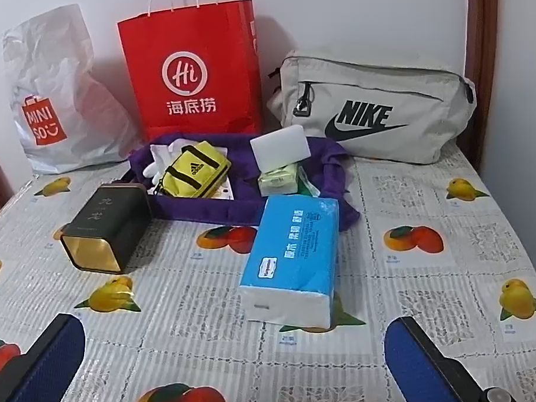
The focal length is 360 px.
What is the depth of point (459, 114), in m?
0.56
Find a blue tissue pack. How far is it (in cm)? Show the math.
Pixel: (288, 281)
Edges: (249, 256), (335, 263)
Size in pixels = √((335 - 249)² + (263 - 256)²) = 86 px
Real size ≈ 8.7 cm
Distance = focal length × real size / size in pixels = 360 × 8.7 / 86 = 36.4 cm
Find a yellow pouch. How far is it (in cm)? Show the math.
Pixel: (196, 172)
Edges: (175, 160), (213, 191)
Size in pixels = √((213 - 175)² + (191 - 160)²) = 49 px
Real size ≈ 7.6 cm
Distance = focal length × real size / size in pixels = 360 × 7.6 / 49 = 55.8 cm
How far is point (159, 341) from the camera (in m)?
0.36
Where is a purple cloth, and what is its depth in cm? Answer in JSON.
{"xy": [203, 209], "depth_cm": 50.4}
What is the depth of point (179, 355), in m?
0.34
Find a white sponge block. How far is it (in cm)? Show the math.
Pixel: (281, 148)
Edges: (254, 157), (306, 139)
Size in pixels = √((306 - 254)² + (157 - 139)²) = 55 px
Real size ≈ 8.4 cm
Distance = focal length × real size / size in pixels = 360 × 8.4 / 55 = 55.0 cm
